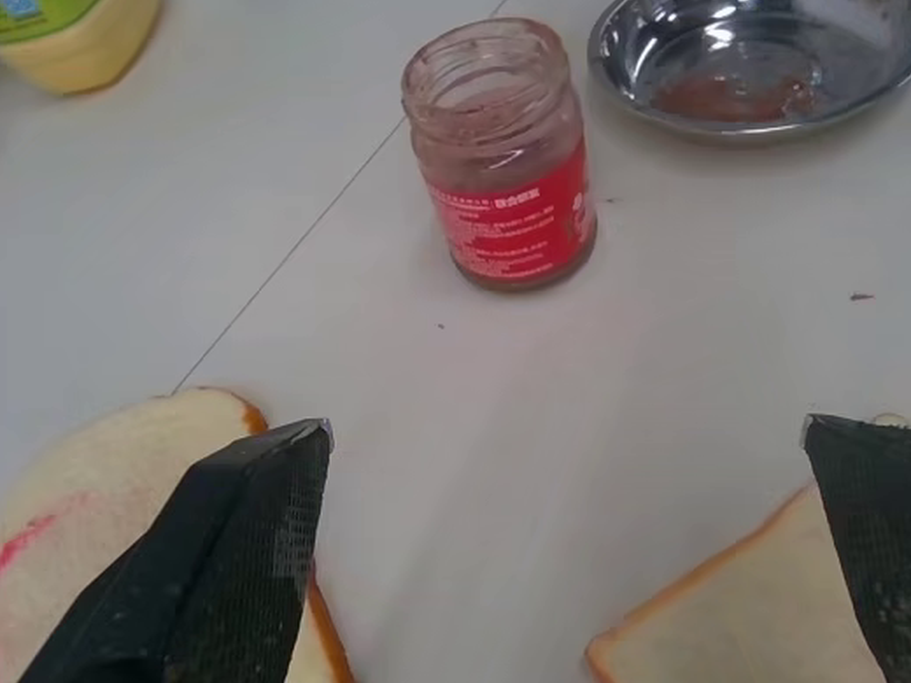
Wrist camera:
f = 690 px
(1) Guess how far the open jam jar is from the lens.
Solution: around 8.2 inches
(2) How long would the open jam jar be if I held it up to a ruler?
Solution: around 3.6 inches
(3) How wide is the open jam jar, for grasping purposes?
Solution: around 2.2 inches
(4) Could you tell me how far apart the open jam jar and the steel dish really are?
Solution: around 7.2 inches
